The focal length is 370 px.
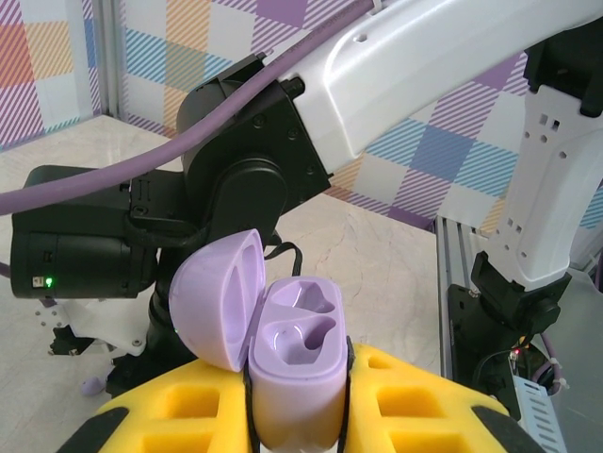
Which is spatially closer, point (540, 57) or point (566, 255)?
point (540, 57)

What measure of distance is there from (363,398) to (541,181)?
0.31m

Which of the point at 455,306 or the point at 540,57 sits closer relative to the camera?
the point at 540,57

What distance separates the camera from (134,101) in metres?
0.81

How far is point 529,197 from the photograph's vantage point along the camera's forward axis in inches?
12.38

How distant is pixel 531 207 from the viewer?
315mm

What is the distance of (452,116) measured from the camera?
646 mm

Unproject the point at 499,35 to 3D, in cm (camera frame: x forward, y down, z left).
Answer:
(18.0, -9.5, -10.0)

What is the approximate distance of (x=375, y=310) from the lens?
488 mm

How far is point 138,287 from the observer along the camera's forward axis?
20.2 cm

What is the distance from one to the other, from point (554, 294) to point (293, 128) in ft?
1.17

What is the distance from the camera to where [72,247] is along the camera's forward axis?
0.18 meters

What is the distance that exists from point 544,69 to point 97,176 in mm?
293

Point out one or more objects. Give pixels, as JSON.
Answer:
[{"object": "charging case", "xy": [298, 363]}]

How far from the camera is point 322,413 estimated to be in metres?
0.07

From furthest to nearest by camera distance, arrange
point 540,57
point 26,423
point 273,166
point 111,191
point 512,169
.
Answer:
point 512,169, point 26,423, point 540,57, point 111,191, point 273,166

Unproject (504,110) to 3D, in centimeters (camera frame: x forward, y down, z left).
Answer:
(61.8, -19.7, -35.1)

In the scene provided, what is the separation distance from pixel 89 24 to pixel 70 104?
0.16 metres
